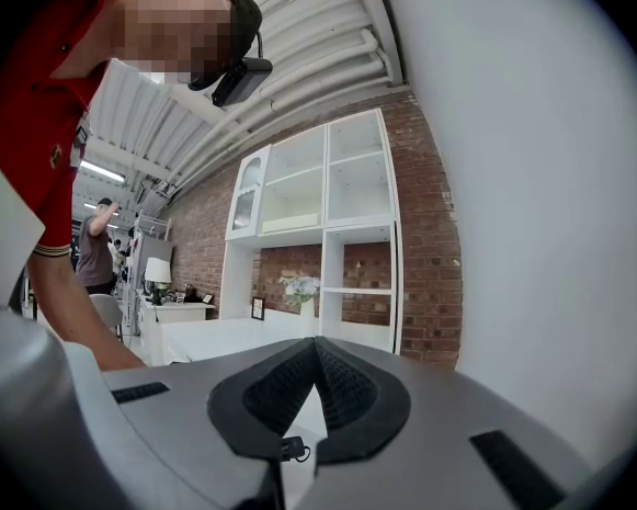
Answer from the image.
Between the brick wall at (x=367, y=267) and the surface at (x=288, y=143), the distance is 938 mm.
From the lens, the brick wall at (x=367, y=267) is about 893 mm away.
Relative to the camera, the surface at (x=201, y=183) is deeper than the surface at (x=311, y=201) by 1228 mm.
